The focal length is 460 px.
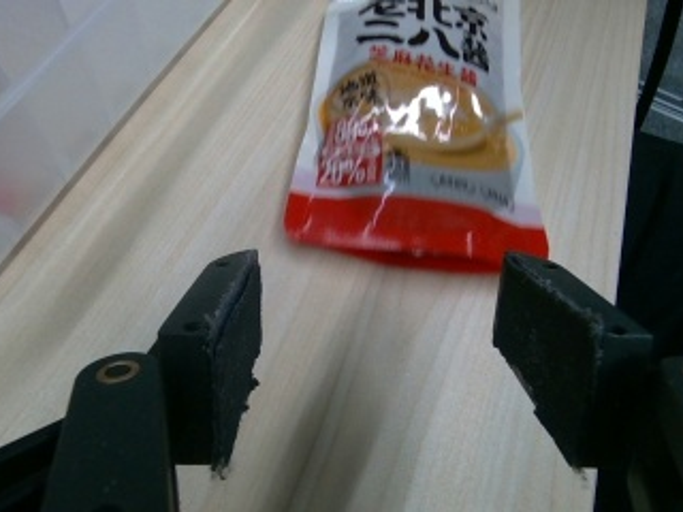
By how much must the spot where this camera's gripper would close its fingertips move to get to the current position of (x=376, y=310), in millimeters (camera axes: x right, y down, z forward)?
(3, 11, 43)

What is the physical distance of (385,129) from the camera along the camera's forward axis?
16.7 cm

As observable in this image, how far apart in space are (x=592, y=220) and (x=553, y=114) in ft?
0.185

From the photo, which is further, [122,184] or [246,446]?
[122,184]

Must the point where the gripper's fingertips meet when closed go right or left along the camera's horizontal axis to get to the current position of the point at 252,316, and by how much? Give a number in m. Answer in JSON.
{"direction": "left", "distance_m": 0.026}

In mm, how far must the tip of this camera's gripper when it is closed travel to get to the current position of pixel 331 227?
49

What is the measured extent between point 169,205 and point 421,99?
10.2 cm

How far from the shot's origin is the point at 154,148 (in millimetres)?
173

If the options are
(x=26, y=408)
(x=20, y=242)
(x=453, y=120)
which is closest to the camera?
(x=26, y=408)

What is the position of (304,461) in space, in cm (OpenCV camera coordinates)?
(-1.1, 5.9, 13.3)

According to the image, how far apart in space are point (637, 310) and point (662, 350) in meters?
0.026

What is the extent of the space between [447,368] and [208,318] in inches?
3.98

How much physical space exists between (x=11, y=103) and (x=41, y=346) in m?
0.069

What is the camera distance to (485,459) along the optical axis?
0.458ft

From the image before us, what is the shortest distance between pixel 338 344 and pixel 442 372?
35 millimetres

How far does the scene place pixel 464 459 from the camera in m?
0.139

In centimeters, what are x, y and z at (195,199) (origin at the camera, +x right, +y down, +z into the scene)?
(-5.2, -2.0, 16.6)

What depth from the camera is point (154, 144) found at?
0.569ft

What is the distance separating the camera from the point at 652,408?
68 millimetres

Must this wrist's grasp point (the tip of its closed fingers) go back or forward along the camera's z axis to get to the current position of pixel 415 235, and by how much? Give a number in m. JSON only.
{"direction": "forward", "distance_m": 0.044}

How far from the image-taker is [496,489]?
0.136 m

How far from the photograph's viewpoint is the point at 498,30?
215 millimetres

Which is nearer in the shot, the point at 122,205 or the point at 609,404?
the point at 609,404

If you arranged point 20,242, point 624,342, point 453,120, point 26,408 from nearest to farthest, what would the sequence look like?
point 624,342 → point 26,408 → point 20,242 → point 453,120

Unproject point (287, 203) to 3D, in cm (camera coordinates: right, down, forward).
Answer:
(-2.0, -1.9, 16.9)

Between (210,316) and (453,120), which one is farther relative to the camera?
(453,120)

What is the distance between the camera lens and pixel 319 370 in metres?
0.145
